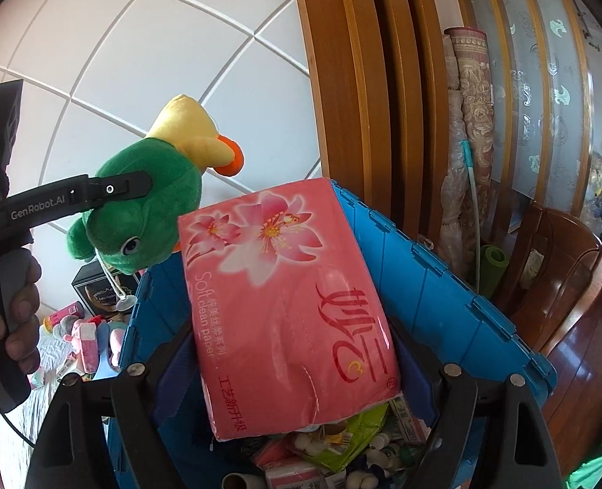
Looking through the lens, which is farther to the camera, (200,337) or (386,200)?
(386,200)

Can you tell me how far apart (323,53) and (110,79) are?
62.4cm

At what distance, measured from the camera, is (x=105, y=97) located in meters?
0.487

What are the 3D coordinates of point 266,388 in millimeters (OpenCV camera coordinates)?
(-12, 51, 80)

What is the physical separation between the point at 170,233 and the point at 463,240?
1235 millimetres

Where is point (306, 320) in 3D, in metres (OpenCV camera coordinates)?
(0.002, 0.028, 0.092)

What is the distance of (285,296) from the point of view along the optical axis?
0.097 metres

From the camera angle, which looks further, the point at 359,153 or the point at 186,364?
the point at 359,153

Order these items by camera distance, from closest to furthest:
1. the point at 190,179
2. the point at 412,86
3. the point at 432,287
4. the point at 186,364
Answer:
1. the point at 186,364
2. the point at 190,179
3. the point at 432,287
4. the point at 412,86

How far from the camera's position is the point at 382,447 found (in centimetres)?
26.7

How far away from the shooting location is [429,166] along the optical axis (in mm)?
815

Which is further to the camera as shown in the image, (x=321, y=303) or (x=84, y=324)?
(x=84, y=324)

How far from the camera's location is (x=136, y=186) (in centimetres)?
14.3

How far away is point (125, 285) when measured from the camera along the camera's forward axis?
25.46 inches

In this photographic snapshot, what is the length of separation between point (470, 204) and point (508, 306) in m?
0.473

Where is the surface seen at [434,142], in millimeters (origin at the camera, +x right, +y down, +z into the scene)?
(475, -360, 760)

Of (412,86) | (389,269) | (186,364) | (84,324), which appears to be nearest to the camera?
(186,364)

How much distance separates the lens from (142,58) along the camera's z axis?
1.564 ft

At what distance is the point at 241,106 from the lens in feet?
2.178

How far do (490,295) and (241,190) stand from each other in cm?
130.3

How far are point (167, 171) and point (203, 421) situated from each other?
33.3 cm

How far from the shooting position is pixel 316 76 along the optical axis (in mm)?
591

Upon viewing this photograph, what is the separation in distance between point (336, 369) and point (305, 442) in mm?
281
